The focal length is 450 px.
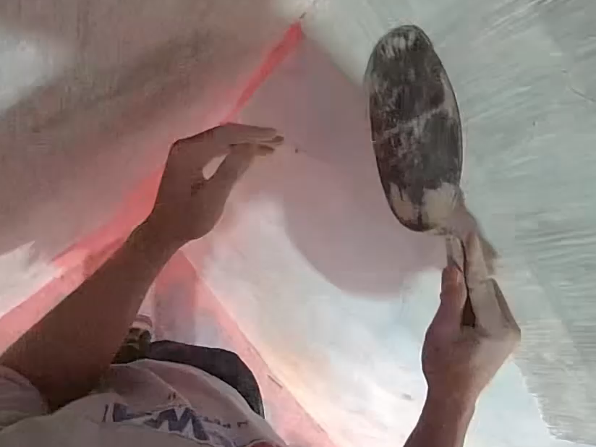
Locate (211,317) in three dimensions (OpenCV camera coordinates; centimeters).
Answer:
(-29.9, 32.4, 149.5)

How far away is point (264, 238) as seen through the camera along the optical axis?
84.9 cm

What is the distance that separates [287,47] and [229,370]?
437 mm

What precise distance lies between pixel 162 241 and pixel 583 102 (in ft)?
1.205

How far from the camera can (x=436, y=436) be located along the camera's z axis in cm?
37.6

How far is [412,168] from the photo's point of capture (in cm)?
36.1

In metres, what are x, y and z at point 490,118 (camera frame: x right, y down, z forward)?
(0.154, -0.084, 0.325)

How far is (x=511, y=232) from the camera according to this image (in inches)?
14.87

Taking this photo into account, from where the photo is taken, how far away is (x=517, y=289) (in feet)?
1.346

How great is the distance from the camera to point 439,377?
0.373 metres

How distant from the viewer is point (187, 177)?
0.398m

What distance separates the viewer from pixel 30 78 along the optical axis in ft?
0.609

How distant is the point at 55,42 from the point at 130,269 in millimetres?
258

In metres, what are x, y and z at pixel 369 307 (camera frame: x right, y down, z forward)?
(0.118, 0.139, 0.719)

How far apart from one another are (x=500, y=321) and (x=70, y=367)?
0.397 m

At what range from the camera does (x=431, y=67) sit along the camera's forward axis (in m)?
0.319
